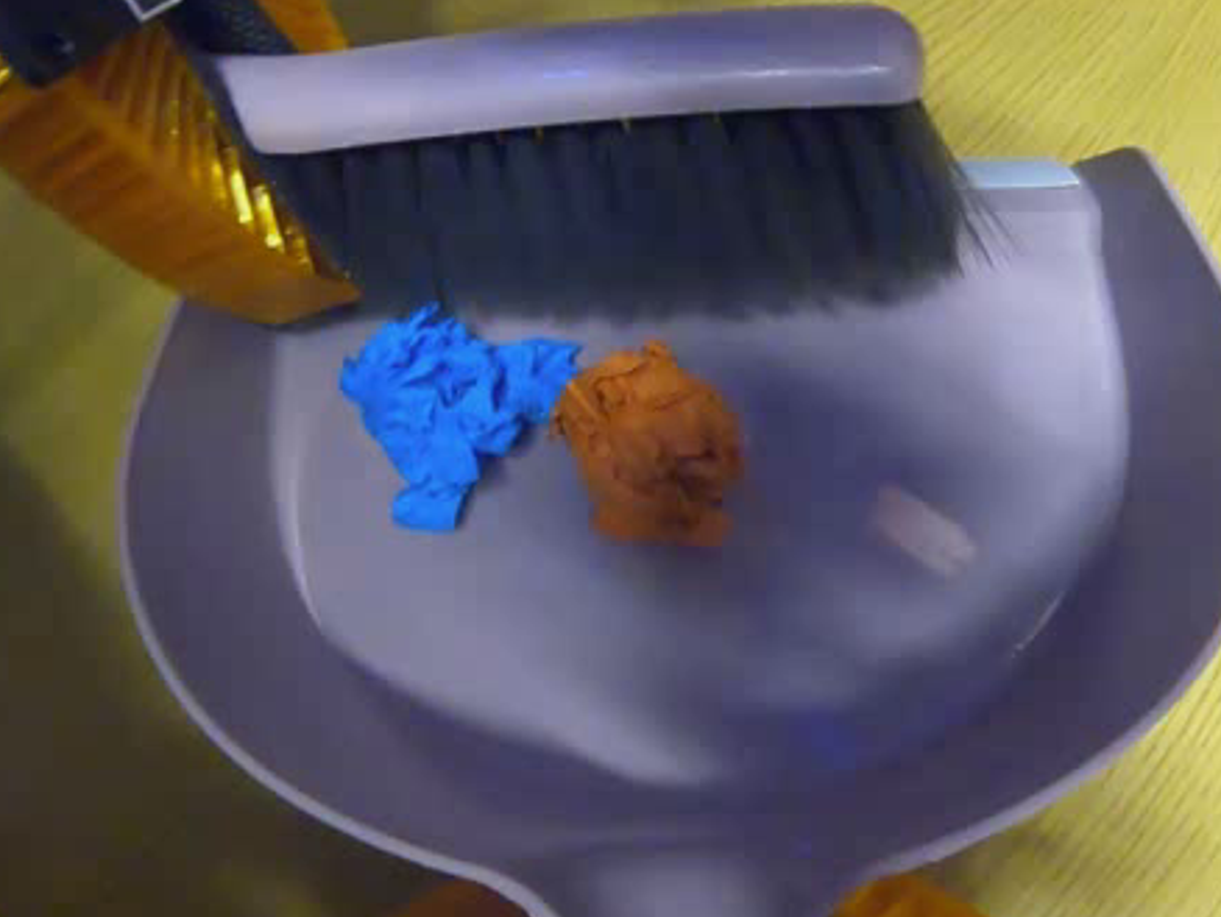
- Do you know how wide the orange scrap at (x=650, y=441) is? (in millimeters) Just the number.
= 32
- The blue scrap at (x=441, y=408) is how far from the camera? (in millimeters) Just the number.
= 171
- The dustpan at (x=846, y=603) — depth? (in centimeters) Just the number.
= 15.7
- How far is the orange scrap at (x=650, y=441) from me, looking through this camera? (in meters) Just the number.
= 0.165
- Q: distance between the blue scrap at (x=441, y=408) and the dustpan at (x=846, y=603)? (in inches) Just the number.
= 3.5
